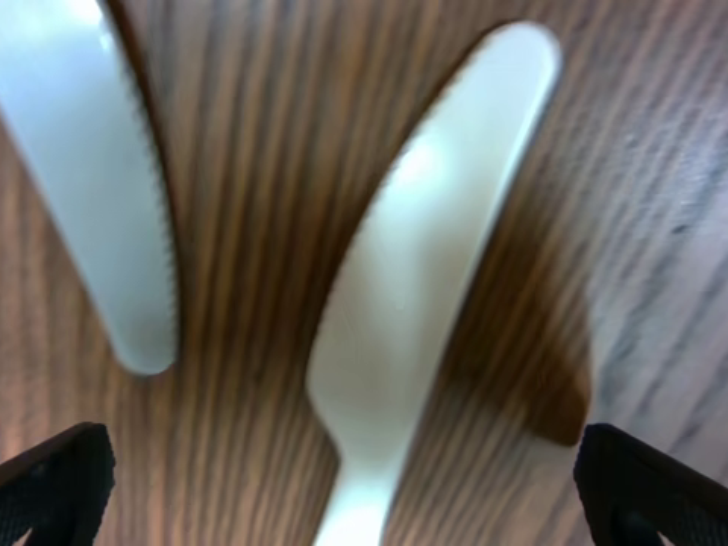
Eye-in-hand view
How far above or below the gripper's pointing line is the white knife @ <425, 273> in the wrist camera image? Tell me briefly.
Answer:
Go 3.4 cm up.
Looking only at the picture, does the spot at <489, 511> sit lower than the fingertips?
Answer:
Yes.
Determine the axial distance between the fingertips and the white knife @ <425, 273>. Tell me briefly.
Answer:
Approximately 0.8 cm.
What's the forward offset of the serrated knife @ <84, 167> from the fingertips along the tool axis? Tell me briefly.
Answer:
The serrated knife @ <84, 167>: 1.4 cm.
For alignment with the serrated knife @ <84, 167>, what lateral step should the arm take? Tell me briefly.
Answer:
4.4 cm left, approximately.
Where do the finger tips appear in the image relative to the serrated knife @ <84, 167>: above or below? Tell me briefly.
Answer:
In the image, the finger tips are below the serrated knife @ <84, 167>.
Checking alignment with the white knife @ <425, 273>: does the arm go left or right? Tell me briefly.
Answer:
Right, I think.
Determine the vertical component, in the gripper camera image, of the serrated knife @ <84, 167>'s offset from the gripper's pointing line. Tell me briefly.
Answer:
5.2 cm up relative to the gripper axis.
